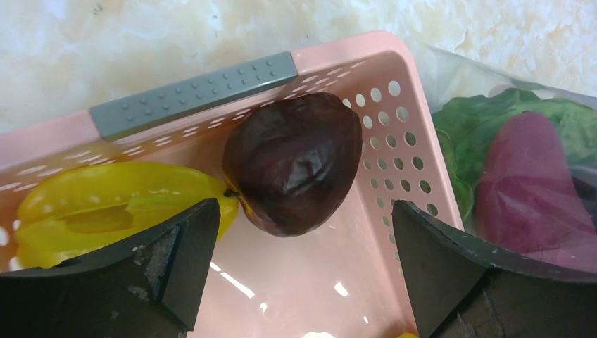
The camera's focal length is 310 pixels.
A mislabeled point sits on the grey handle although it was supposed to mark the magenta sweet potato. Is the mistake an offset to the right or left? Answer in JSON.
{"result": "left"}

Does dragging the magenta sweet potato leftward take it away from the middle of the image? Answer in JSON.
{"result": "no"}

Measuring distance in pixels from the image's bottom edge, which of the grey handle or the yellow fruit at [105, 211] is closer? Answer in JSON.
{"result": "the yellow fruit"}

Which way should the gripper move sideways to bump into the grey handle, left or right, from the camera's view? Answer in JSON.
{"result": "left"}

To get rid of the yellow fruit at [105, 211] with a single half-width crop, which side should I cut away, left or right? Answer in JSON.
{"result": "left"}

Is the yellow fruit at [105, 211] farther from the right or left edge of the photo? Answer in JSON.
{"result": "right"}

